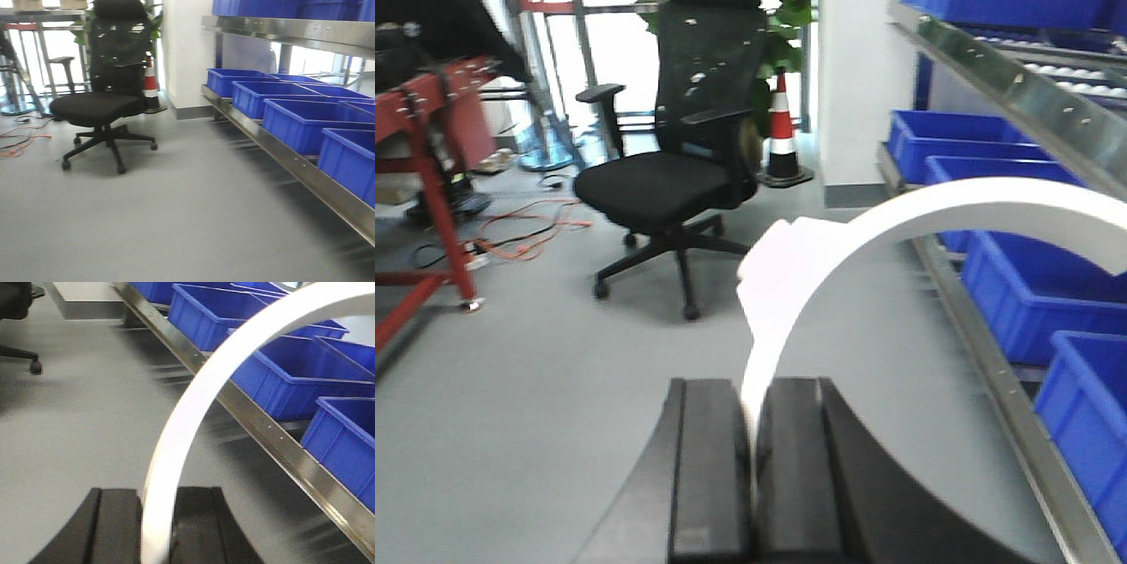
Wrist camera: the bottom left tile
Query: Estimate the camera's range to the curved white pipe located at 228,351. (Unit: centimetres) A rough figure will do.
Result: approximately 11 centimetres
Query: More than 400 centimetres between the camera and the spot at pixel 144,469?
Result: no
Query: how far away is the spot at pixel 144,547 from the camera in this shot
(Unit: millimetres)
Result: approximately 93 millimetres
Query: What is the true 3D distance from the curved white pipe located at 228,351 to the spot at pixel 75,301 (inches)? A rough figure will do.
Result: approximately 98 inches
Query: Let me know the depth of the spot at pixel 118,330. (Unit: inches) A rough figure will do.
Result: approximately 98 inches
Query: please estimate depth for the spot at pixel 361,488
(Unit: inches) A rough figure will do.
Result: approximately 41 inches
